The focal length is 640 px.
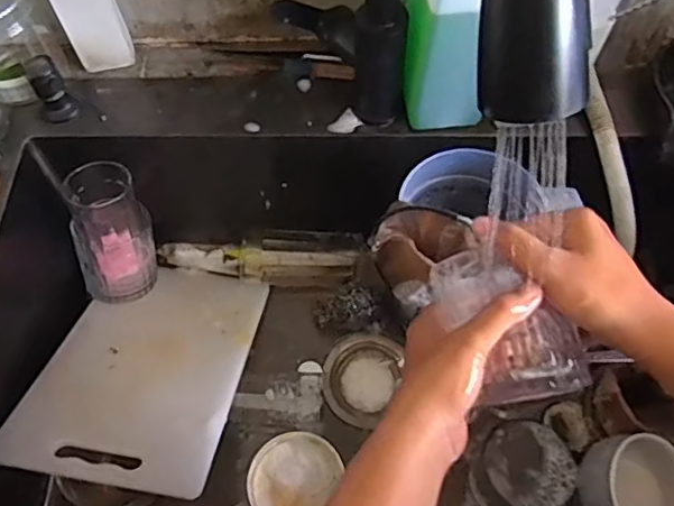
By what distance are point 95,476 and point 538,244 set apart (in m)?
0.398

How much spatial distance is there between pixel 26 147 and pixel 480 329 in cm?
47.1

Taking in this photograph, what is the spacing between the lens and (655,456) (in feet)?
1.918

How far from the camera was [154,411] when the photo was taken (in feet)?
1.939

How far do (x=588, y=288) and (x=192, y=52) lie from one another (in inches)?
18.59

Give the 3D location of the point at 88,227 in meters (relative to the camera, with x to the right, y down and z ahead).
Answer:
(-0.257, -0.027, 0.637)

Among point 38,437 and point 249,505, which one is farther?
point 249,505

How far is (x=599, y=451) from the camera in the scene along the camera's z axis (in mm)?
592

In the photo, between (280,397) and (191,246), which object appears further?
(191,246)

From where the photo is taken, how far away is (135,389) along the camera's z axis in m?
0.607

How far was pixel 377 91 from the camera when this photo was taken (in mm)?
597

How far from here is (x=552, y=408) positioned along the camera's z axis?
0.648 m

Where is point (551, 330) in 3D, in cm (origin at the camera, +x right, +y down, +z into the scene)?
(13.1, 4.7, 40.5)

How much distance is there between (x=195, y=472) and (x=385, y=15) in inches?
16.40

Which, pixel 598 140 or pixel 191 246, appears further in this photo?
pixel 191 246

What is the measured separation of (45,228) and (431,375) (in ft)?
1.526

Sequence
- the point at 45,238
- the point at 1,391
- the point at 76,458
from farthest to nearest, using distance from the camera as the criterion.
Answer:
the point at 45,238
the point at 1,391
the point at 76,458

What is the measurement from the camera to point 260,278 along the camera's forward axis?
2.455ft

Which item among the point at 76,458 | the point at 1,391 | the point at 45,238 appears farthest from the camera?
the point at 45,238

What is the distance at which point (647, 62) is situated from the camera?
61.3cm

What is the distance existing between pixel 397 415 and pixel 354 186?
0.565 meters

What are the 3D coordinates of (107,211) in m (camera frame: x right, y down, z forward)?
(-0.239, -0.043, 0.644)

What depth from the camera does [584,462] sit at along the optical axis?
1.951 feet
